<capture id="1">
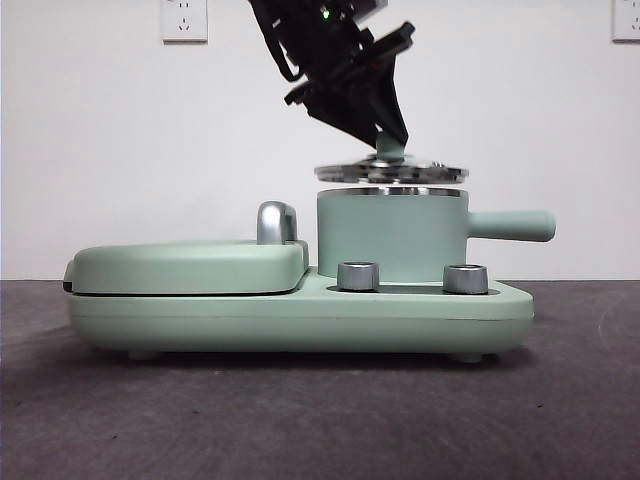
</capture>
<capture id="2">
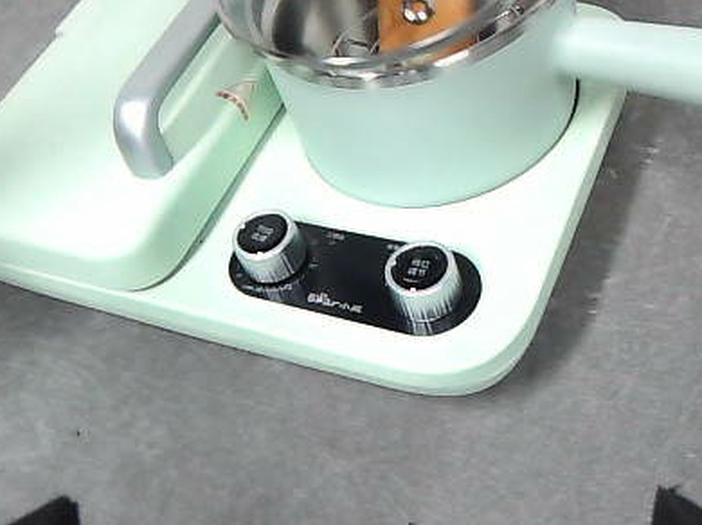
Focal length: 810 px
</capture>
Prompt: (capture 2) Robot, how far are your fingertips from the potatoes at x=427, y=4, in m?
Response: about 0.296 meters

